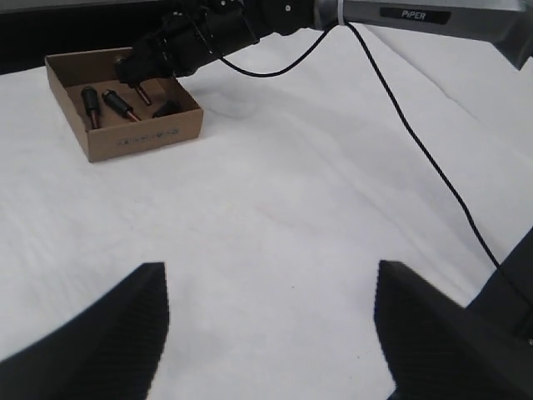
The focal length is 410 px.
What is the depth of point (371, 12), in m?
0.39
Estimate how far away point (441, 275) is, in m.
0.53
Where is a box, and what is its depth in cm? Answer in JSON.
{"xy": [125, 142], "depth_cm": 48.7}
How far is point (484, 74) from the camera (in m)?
0.73
